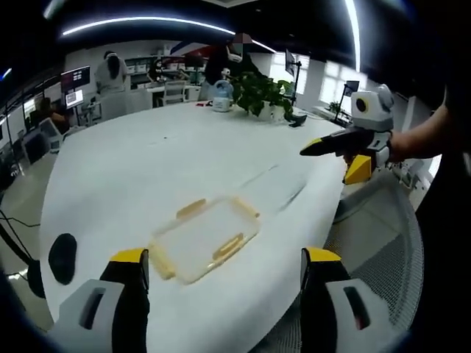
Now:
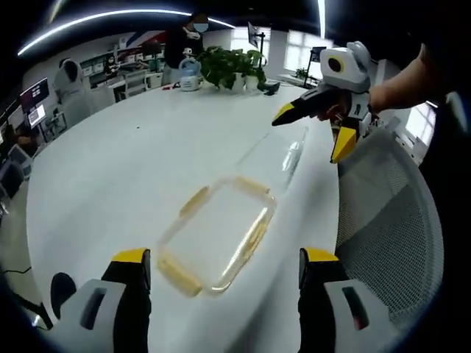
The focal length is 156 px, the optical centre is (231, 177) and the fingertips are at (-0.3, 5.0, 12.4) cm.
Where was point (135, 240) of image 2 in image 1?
[133, 229]
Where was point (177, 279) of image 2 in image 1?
[158, 262]
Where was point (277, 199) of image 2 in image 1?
[262, 224]
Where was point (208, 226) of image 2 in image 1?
[196, 231]
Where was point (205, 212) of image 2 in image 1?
[197, 219]
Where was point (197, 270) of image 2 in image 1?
[176, 261]
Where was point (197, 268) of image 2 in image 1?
[177, 259]
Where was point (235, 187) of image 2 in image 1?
[229, 206]
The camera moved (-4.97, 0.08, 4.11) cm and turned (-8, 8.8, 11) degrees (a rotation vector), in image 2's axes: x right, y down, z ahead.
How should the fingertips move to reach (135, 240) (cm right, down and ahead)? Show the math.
Match in image 1: (133, 229)
Lens distortion: too large to triangulate
Estimated depth ≈ 17.7 cm
Right of the camera ≈ -13.6 cm
Down from the camera ≈ 8.9 cm
From the fingertips = (right, down, depth) − fingertips = (-13.6, 8.9, 17.7) − (-0.3, 5.0, 12.4) = (-13.3, 3.9, 5.3) cm
If I closed now, would that point be between the fingertips? no
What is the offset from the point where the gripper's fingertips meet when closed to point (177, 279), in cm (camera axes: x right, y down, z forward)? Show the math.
Match in image 1: (158, 262)
Lens distortion: noticeable, but triangulation still works here
Corrected for the turn = (158, 262) rotated by (8, -8.8, -11) degrees = (149, 255)
Parallax in x = 149 − 177 = -28 px
Pixels from centre = 149 − 231 = -82 px
Depth = (focal length × move right − pixels from centre × move ahead) / parallax = (156 × (-4.97) − (-82) × 4.11) / (-28) = (-775.32 − (-337.02)) / (-28) = -438.3 / (-28) = 15.7 cm
Right of the camera ≈ -6.7 cm
Down from the camera ≈ 12.7 cm
From the fingertips = (right, down, depth) − fingertips = (-6.7, 12.7, 15.7) − (-0.3, 5.0, 12.4) = (-6.4, 7.7, 3.3) cm
If I closed now, would that point be between the fingertips? no
